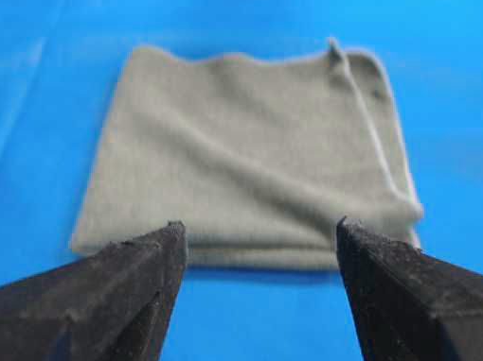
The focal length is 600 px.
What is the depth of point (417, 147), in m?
0.502
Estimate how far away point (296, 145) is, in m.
0.485
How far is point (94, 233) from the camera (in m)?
0.413
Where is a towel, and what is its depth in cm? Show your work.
Pixel: (241, 152)
Opposite edges: (96, 155), (405, 155)
Span in the image = 405 - 96 = 309 px
Real span ≈ 24.3 cm
Depth = focal length * real span / span in the image = 600 * 24.3 / 309 = 47.2 cm
